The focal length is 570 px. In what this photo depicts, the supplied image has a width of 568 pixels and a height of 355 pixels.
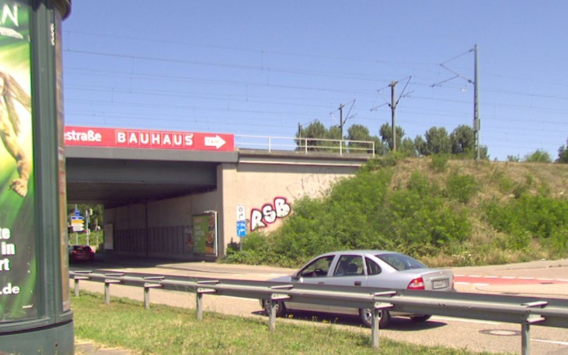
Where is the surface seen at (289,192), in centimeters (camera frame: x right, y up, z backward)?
(31, -99, -3676)

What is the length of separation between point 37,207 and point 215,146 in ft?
95.0

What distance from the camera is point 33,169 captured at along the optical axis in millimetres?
6153

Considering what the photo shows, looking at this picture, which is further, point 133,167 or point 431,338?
point 133,167

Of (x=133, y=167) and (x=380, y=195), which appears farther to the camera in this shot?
(x=133, y=167)

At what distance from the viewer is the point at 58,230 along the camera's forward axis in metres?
6.37

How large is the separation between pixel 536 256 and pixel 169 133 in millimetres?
21218

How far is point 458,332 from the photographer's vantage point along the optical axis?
9.56 metres

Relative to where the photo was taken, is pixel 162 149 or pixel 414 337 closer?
pixel 414 337

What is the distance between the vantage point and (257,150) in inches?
1451

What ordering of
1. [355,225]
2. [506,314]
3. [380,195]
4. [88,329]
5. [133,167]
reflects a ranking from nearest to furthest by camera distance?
1. [506,314]
2. [88,329]
3. [355,225]
4. [380,195]
5. [133,167]

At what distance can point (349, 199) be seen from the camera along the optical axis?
1292 inches

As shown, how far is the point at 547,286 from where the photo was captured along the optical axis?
60.8 feet

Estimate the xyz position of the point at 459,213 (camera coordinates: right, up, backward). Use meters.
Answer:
(9.98, -2.02, -32.31)

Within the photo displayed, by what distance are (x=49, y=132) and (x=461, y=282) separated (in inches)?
252

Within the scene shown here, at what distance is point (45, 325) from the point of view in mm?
5985

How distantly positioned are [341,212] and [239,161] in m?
7.78

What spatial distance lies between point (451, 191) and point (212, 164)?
569 inches

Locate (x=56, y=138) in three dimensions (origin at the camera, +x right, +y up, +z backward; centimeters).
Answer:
(-252, 42, -636)

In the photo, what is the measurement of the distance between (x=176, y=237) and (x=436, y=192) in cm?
1905

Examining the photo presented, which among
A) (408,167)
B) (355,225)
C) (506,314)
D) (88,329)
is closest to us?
(506,314)

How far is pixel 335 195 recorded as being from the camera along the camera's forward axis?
109 feet

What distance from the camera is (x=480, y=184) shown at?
123 ft
